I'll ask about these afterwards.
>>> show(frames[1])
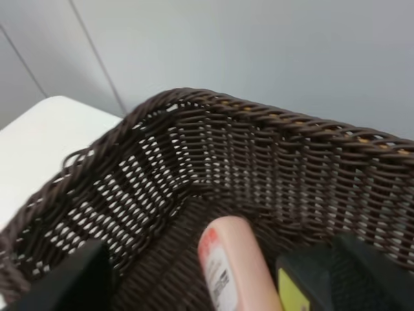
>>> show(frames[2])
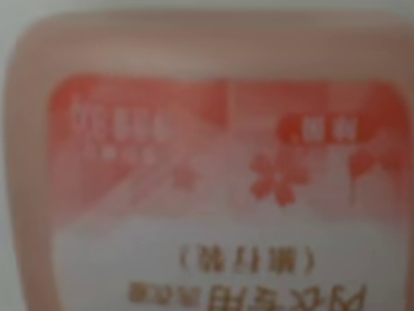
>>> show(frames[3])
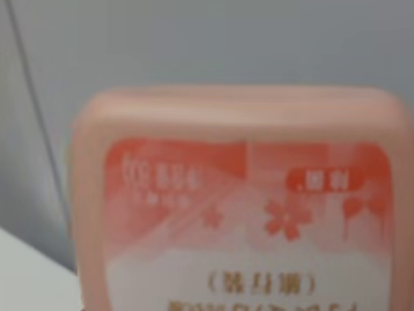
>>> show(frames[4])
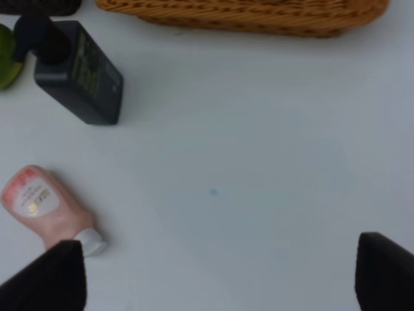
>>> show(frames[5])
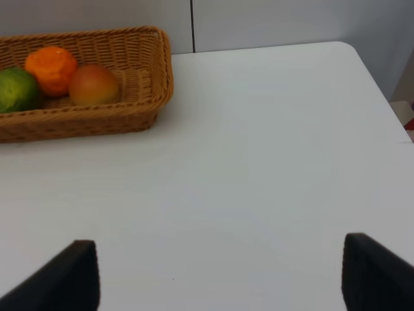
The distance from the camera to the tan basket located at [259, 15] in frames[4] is 37.5 cm.
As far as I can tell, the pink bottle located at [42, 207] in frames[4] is 37.8 cm from the camera.
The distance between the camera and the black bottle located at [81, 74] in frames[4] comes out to 35.2 cm.
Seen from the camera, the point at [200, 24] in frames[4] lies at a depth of 44.8 cm.
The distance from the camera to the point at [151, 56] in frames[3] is 39.9 cm.
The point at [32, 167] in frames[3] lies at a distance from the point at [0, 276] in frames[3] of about 8.9 cm.
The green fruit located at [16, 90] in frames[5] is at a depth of 51.6 cm.
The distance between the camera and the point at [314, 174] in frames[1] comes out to 30.6 cm.
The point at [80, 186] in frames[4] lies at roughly 41.8 cm from the camera.
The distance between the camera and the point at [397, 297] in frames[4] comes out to 9.7 cm.
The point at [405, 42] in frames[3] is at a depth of 29.4 cm.
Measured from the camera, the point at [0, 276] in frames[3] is 54.4 cm away.
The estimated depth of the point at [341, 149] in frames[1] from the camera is 28.3 cm.
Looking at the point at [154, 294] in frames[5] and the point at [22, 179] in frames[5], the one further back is the point at [22, 179] in frames[5].
